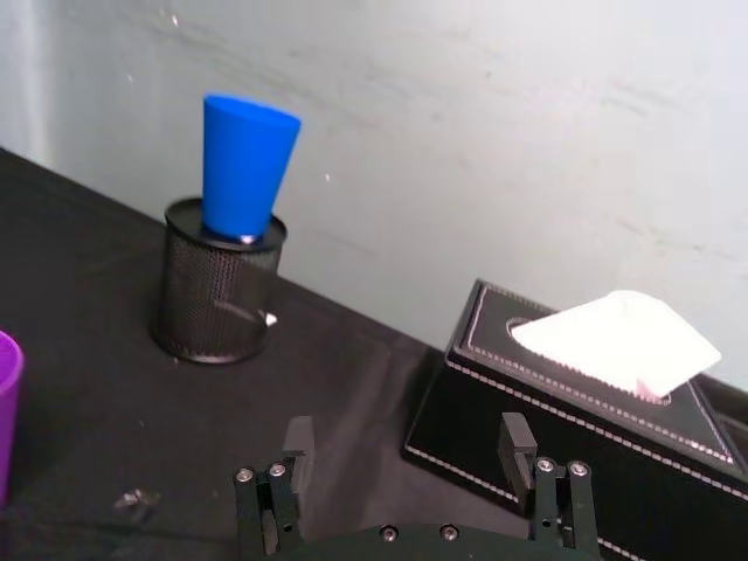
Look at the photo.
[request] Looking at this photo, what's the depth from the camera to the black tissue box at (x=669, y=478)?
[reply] About 25.2 cm.
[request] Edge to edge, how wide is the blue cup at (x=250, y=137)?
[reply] About 5.0 cm.
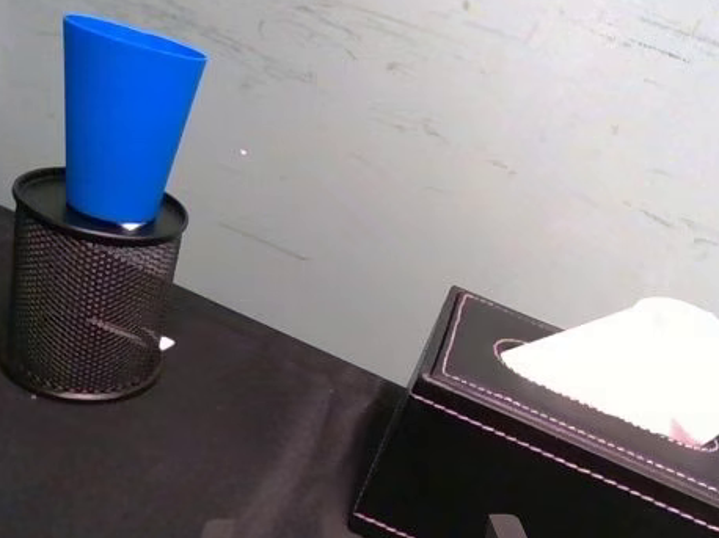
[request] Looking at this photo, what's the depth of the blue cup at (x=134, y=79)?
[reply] About 25.8 cm.
